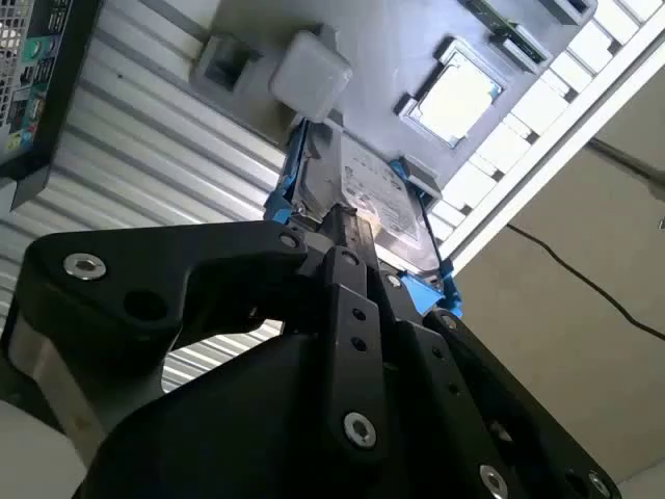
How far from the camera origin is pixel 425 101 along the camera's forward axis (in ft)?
0.99

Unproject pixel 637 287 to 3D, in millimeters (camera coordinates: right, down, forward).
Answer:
(1081, 141, 1436)

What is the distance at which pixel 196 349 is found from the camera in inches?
18.25

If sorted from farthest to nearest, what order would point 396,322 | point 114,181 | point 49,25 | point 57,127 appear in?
1. point 114,181
2. point 57,127
3. point 49,25
4. point 396,322

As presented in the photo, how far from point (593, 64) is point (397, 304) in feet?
0.97

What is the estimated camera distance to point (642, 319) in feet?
5.00

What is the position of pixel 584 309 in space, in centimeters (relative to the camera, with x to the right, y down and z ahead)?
(92.6, 22.5, 148.9)

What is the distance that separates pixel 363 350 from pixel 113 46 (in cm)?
32.0

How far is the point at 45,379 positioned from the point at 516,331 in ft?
5.52

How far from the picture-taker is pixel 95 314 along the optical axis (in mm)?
65

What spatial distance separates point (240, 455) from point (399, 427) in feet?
0.11

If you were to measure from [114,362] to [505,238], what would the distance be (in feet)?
4.54

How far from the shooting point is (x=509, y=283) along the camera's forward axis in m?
1.42

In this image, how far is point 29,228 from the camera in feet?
1.25

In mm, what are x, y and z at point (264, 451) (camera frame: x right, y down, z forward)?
(-10, 31, 63)

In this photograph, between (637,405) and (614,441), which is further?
(614,441)

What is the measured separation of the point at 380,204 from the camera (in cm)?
25.0

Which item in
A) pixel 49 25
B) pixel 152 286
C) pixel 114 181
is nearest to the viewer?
pixel 152 286

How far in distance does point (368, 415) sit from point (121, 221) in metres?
0.37

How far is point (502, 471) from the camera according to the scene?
2.71 inches

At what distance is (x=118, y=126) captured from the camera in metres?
0.33

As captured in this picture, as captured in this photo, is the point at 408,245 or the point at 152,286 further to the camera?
the point at 408,245

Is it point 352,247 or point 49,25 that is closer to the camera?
point 352,247
